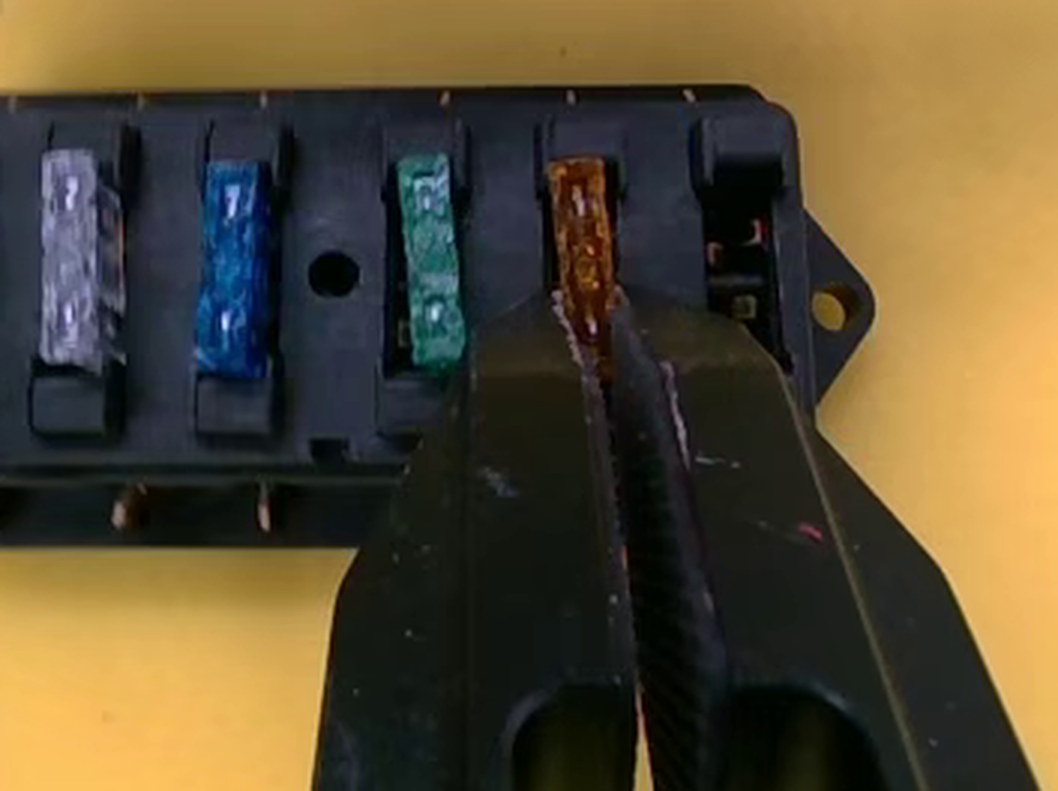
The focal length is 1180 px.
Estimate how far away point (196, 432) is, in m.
0.105
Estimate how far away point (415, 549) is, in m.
0.066
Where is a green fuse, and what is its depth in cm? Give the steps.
Position in the image: (436, 316)
Edge pixels: (420, 155), (441, 373)
Size in the image = sqrt((441 - 420)^2 + (373 - 155)^2) = 219 px
True size: about 2.0 cm
Distance from the camera = focal length * true size / size in the image = 1180 * 2.0 / 219 = 10.8 cm
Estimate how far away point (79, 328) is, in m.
0.104
